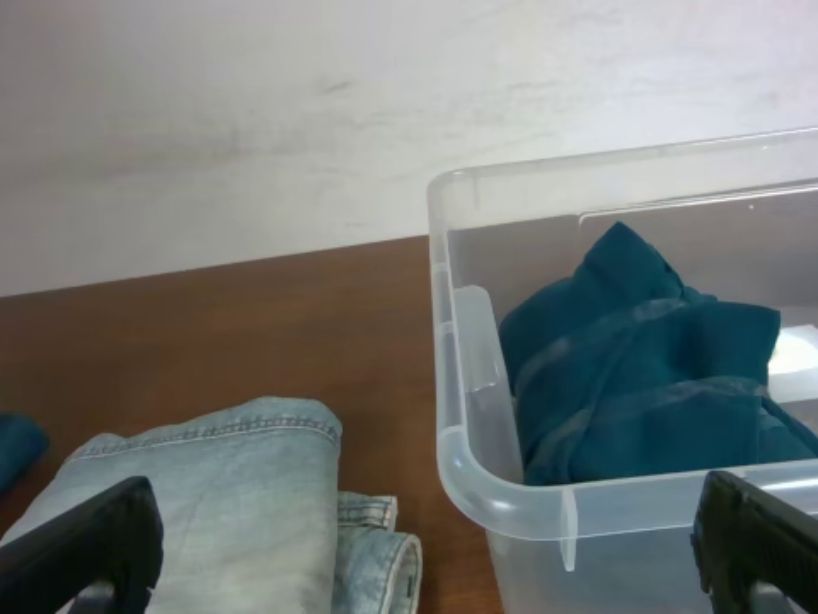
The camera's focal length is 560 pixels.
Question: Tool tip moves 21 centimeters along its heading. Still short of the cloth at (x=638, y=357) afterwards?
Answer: no

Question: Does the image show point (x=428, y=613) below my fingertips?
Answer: yes

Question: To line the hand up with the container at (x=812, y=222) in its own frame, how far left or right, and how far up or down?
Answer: right: 26 centimeters and down: 4 centimeters

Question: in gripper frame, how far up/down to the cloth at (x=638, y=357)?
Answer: down: 7 centimeters

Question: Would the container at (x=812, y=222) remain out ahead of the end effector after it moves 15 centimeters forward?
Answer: yes

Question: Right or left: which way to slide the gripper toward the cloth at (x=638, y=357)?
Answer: right

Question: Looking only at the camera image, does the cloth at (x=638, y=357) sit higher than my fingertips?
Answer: yes

